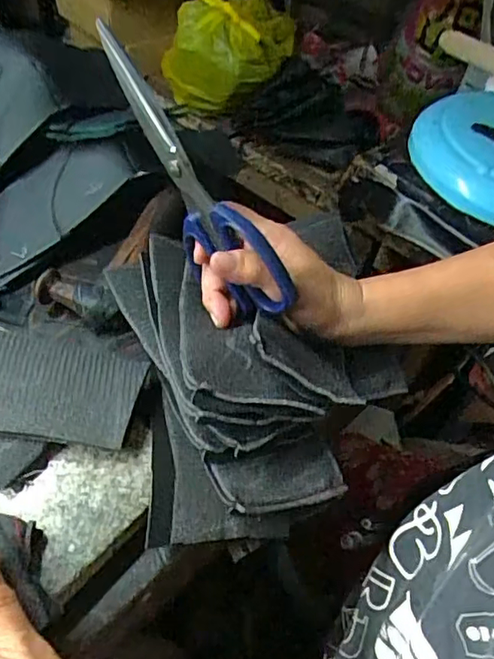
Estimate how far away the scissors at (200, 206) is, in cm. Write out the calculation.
Opposite edges: (97, 30), (297, 299)
Physical span across the view ≈ 20.9 cm
Span in pixels = √((297 - 97)² + (299 - 30)²) = 335 px
Focal length ≈ 550 px
Distance from the camera = focal length · physical span / span in pixels = 550 · 20.9 / 335 = 34.3 cm
